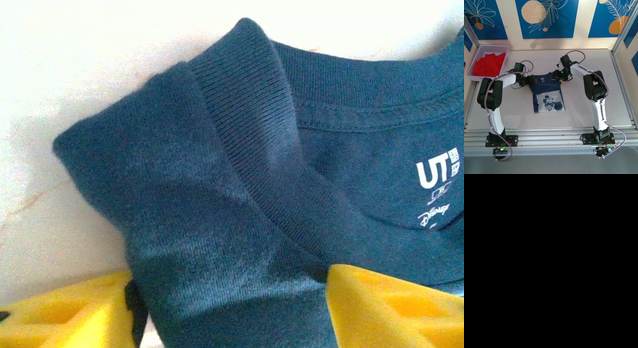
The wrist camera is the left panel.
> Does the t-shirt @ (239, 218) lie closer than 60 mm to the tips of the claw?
Yes
